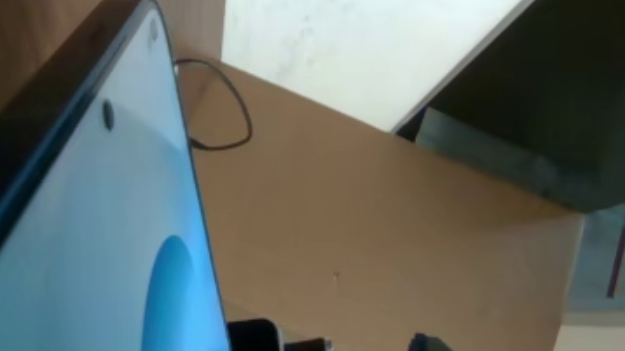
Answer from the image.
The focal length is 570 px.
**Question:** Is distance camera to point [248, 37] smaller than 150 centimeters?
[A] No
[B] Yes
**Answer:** B

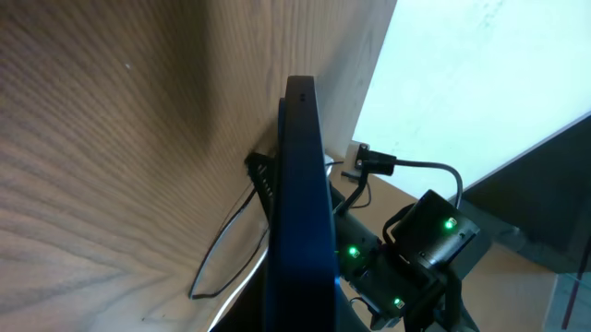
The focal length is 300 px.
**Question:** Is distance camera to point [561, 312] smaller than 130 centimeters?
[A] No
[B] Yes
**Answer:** A

